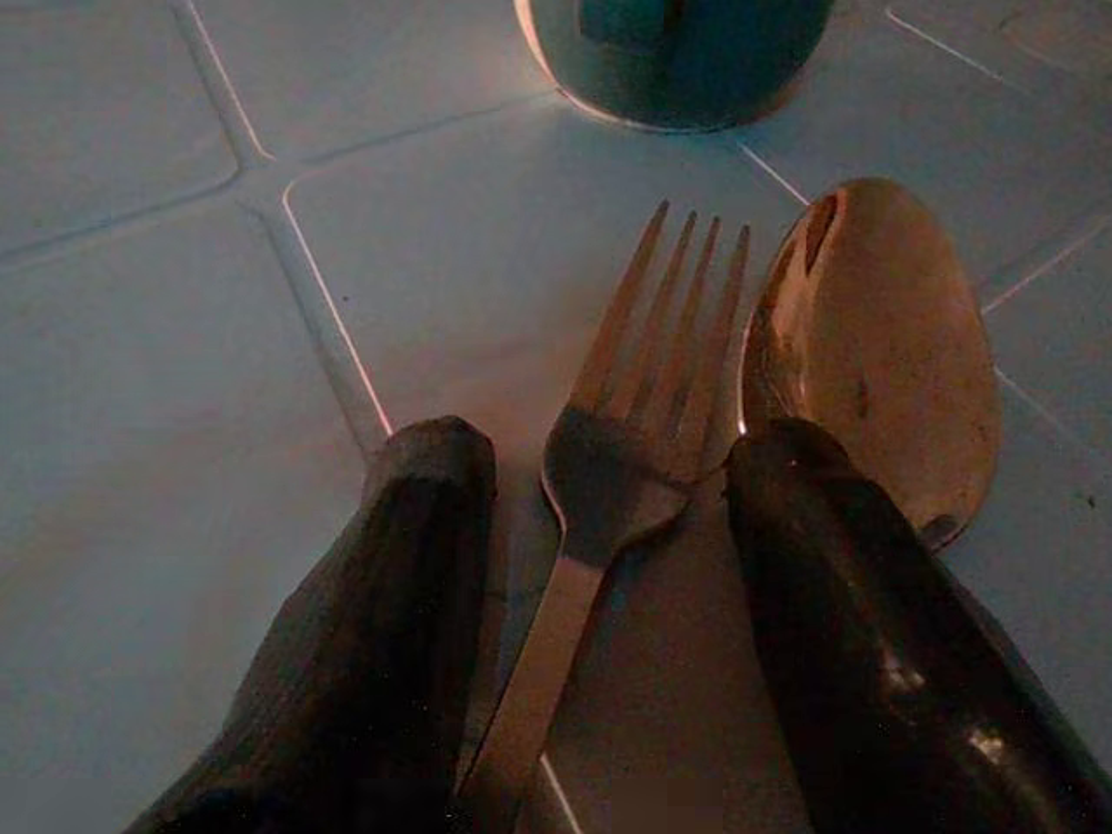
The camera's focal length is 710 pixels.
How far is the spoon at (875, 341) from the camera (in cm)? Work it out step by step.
Physical size ≈ 4.5 cm
Edge pixels: (770, 278), (999, 417)
Size in pixels = √((999 − 770)² + (417 − 278)²) = 268 px
Distance = focal length × physical size / size in pixels = 710 × 4.5 / 268 = 11.9 cm
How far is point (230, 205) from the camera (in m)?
0.142
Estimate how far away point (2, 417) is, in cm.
10.7
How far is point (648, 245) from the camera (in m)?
0.139
